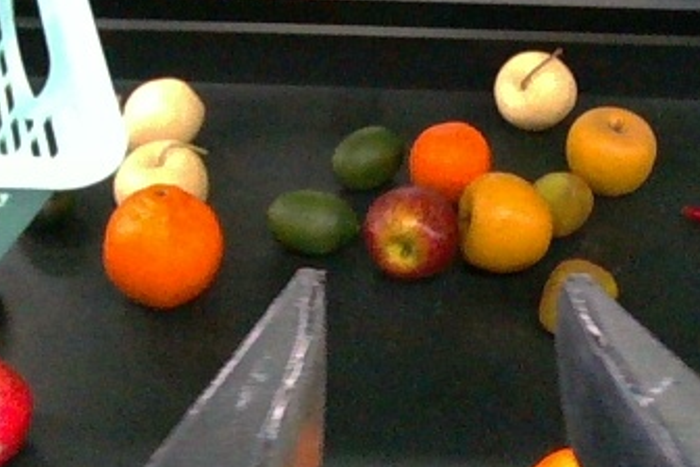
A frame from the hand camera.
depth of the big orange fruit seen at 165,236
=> Approximately 650 mm
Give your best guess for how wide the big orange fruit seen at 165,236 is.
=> Approximately 97 mm
